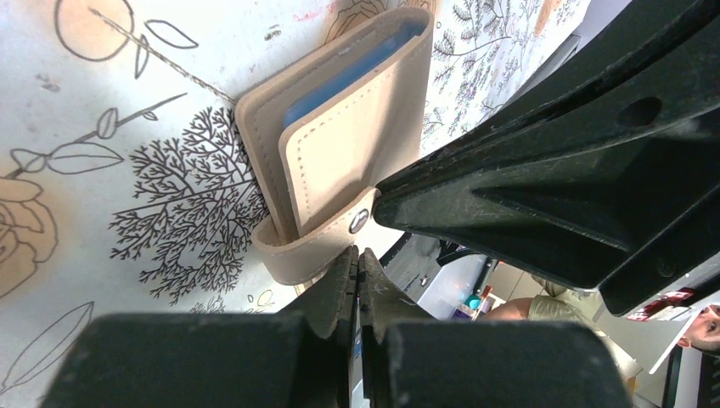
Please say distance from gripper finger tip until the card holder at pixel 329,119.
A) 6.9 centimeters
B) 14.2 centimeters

A)

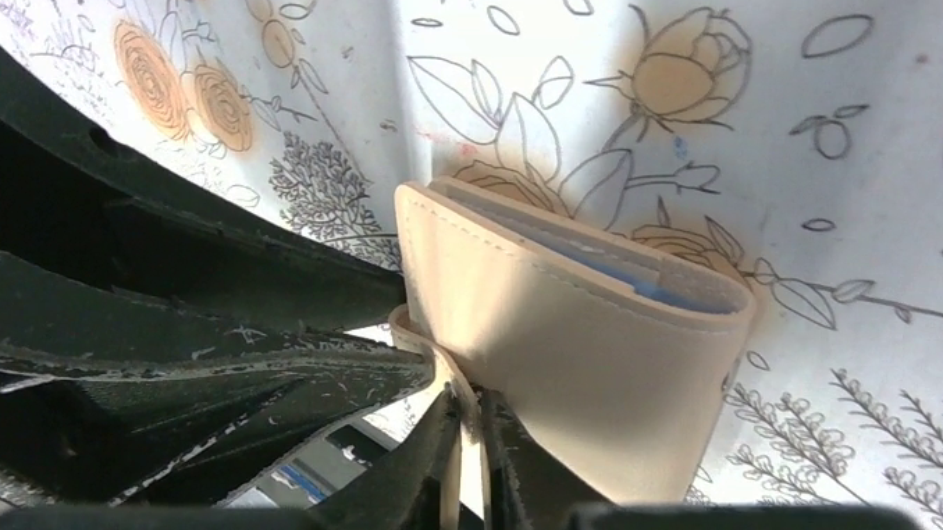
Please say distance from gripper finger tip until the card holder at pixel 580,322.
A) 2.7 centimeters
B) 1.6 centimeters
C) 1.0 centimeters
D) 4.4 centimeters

D)

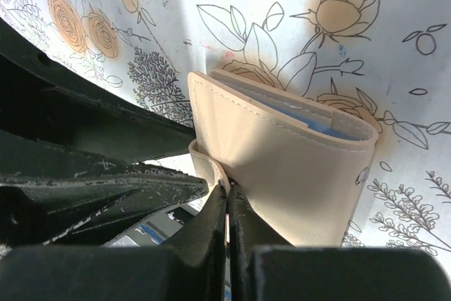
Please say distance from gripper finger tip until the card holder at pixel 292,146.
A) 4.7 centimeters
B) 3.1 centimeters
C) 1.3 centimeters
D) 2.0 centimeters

A)

